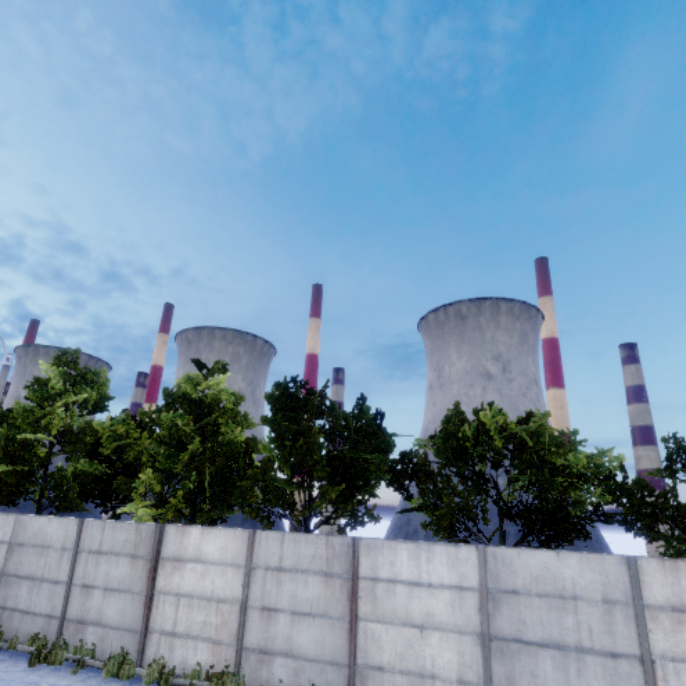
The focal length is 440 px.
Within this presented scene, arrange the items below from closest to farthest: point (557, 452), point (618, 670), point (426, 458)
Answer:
point (618, 670) < point (557, 452) < point (426, 458)

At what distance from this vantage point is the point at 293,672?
10.3 metres

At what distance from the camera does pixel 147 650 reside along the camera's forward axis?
1165cm

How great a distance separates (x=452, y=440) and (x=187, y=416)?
34.2 feet

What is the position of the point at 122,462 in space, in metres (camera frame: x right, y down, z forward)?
(-9.56, 5.28, 18.84)

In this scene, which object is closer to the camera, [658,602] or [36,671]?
[658,602]

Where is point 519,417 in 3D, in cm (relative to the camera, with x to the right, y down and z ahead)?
(683, 302, 1717)

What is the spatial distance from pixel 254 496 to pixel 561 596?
10.7 meters

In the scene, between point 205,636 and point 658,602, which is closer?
point 658,602

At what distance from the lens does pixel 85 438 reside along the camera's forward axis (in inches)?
782

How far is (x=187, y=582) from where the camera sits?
12.0 m

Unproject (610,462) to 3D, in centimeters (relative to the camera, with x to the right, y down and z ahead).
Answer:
(964, 441, 1587)

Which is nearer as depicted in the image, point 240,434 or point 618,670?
point 618,670

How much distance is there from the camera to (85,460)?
740 inches

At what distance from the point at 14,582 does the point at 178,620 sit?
6392 mm

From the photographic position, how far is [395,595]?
10261mm

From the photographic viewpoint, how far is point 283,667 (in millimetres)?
10443

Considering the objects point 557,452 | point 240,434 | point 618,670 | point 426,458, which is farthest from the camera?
point 240,434

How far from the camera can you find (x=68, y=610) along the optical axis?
12803mm

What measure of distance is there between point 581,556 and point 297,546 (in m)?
6.76

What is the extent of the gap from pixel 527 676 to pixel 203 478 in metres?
12.1

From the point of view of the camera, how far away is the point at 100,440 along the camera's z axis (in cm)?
1769

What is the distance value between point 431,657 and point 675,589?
17.2 feet
